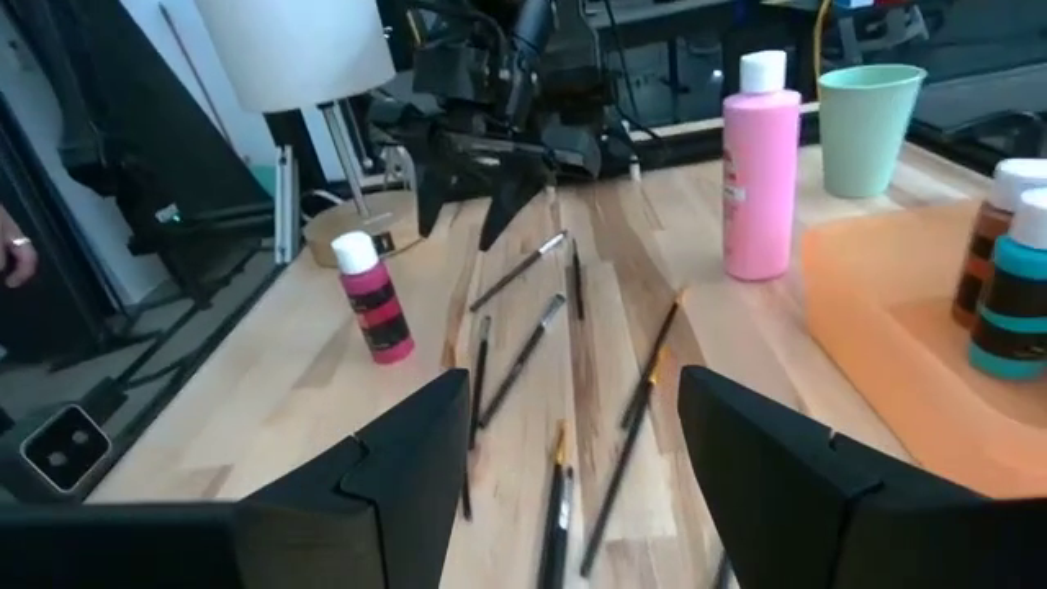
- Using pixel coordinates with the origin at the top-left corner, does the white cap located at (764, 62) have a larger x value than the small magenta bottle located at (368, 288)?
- yes
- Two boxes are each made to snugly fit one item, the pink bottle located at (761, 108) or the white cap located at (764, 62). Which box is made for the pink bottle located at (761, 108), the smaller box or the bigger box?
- the bigger box
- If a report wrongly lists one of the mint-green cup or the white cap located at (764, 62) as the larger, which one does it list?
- the white cap
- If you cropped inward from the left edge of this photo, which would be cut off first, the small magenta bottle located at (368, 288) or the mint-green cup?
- the small magenta bottle
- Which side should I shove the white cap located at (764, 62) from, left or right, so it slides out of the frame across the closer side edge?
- left
